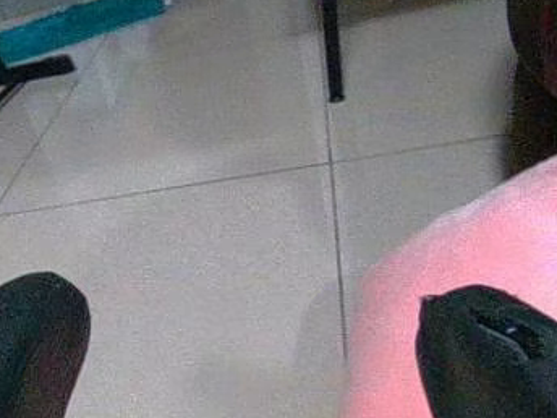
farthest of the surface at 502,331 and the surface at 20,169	surface at 20,169
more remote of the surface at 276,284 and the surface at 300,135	surface at 300,135
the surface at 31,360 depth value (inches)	3
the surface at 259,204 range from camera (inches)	36
